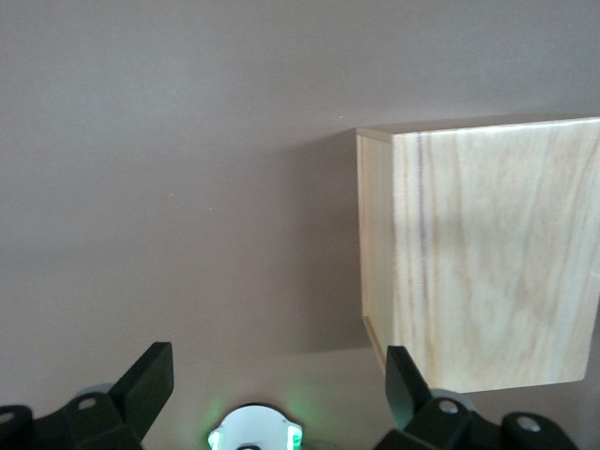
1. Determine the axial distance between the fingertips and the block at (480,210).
9.7 inches
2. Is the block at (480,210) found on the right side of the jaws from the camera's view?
Yep
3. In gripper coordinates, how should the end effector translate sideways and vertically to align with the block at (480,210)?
Right 8.2 inches / up 2.4 inches
